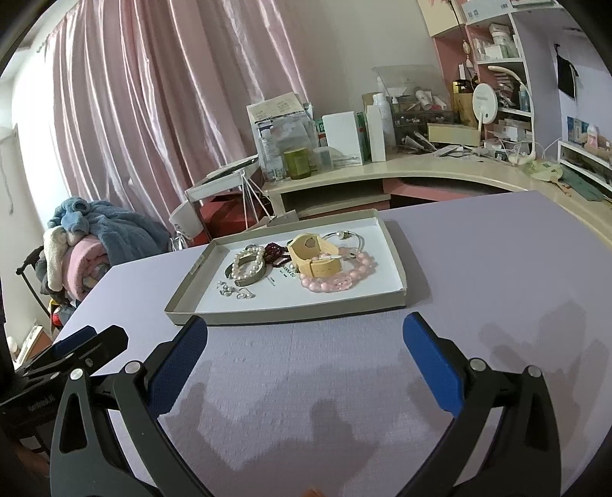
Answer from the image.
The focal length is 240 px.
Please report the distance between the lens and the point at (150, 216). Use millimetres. 1123
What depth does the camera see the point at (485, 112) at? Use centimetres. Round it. 59
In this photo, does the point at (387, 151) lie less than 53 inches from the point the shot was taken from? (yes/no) Yes
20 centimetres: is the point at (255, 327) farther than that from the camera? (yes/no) Yes
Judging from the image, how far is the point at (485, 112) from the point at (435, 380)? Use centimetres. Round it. 100
